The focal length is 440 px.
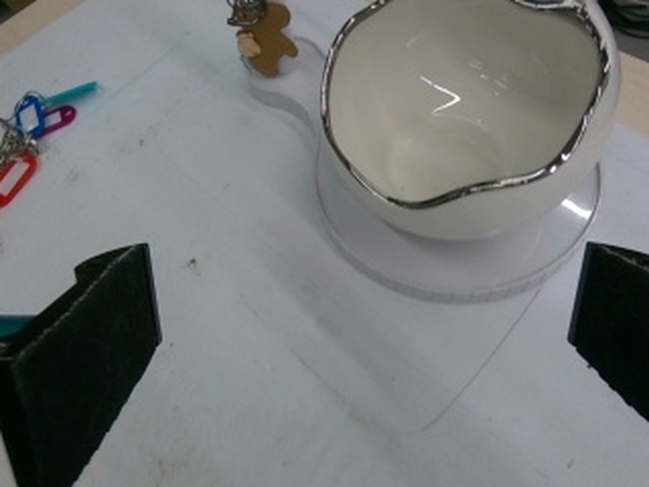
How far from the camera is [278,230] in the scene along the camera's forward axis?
0.28 m

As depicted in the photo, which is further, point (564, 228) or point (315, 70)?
point (315, 70)

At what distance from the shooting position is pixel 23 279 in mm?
286

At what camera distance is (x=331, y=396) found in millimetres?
230

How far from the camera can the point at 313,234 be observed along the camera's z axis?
0.27m

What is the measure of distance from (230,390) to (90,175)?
194mm

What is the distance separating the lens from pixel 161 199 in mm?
299

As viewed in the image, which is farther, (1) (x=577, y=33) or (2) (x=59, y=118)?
(2) (x=59, y=118)

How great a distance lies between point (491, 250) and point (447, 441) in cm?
10.0

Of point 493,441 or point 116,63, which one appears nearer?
point 493,441

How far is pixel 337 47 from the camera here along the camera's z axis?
0.22 m

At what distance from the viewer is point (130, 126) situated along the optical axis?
334mm

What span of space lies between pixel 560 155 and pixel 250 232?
0.18 meters

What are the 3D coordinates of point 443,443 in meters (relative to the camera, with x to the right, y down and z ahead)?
(0.057, 0.097, 0.214)

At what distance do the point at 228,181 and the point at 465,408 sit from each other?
200mm

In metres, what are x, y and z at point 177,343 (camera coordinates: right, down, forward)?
(-0.085, 0.058, 0.253)

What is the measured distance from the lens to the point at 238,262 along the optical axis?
0.27m
